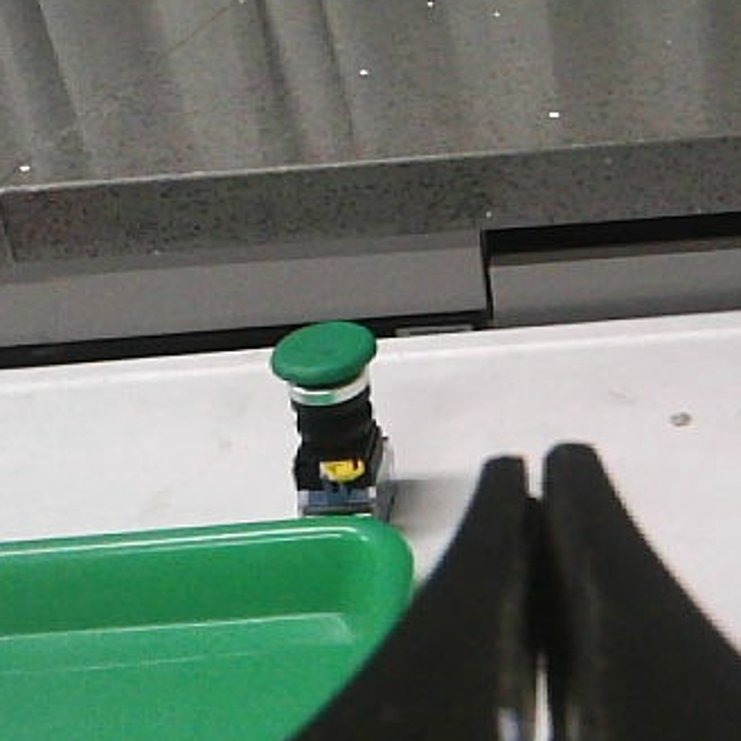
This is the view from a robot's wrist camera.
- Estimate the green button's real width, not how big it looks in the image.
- Just about 0.036 m.
